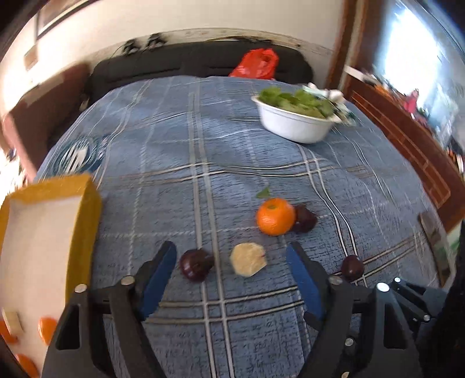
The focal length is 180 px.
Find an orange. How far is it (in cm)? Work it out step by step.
Position in the image: (275, 218)
Edges: (263, 232), (288, 202)
Apparent size = sqrt((288 - 263)**2 + (232 - 202)**2) = 39 px
Physical size ~ 3.8 cm
Depth = focal length * physical size / apparent size = 180 * 3.8 / 39 = 17.5 cm
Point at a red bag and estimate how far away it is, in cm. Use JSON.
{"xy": [259, 63], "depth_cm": 77.3}
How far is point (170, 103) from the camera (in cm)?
36.0
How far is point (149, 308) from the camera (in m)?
0.063
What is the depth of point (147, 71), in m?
0.986
